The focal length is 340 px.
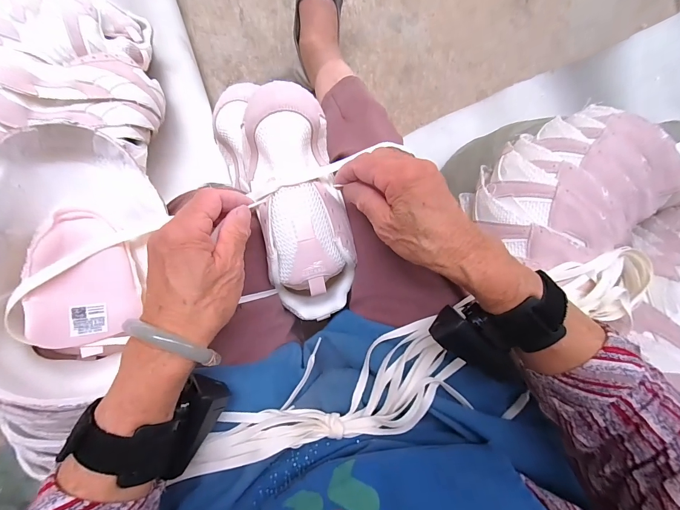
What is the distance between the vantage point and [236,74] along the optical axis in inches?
26.17

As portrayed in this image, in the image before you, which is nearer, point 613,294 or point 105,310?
point 105,310

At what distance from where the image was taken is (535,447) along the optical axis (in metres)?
0.31

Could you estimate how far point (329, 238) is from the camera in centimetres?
31.7

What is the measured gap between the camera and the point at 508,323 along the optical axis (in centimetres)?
24.7

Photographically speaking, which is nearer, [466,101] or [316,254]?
[316,254]

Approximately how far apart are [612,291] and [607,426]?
0.513ft

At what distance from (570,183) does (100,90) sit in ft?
2.04

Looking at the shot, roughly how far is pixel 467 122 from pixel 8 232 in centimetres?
74.0

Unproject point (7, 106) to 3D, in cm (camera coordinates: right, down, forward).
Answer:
(-45.0, -20.2, 45.7)

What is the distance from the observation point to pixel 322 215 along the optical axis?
0.31 m

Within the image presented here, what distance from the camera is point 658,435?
0.21 meters

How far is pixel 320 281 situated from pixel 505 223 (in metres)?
0.20

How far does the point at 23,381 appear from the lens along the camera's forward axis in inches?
9.98

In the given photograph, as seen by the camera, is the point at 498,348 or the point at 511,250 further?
the point at 511,250

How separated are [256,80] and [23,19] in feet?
1.13

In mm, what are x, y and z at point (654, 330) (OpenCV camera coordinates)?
(319, 76, 342)

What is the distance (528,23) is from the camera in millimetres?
724

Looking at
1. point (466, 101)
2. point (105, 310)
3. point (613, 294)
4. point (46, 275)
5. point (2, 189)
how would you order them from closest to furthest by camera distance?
point (2, 189)
point (46, 275)
point (105, 310)
point (613, 294)
point (466, 101)

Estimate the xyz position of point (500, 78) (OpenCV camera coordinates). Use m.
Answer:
(0.339, -0.375, 0.716)

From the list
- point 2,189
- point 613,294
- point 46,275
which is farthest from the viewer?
point 613,294

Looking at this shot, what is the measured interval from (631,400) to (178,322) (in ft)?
0.97

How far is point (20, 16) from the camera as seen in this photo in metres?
0.50
